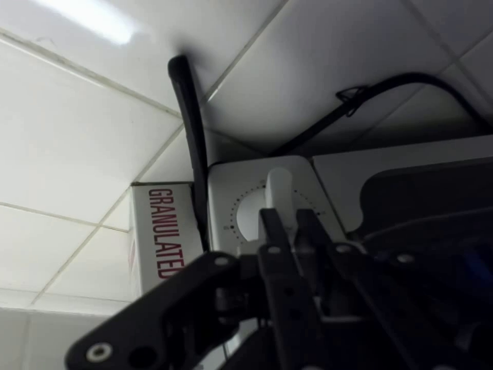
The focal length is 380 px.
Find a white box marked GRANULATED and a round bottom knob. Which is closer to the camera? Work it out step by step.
White box marked GRANULATED: pixel (166, 231), depth ~ 22.2 cm
Round bottom knob: pixel (279, 186), depth ~ 18.4 cm
Comparison: 18.4 < 22.2
Closer: round bottom knob
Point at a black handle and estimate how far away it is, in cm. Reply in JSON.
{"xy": [190, 112], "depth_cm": 19.4}
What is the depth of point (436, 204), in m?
0.225
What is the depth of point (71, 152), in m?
0.218
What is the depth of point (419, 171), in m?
0.233
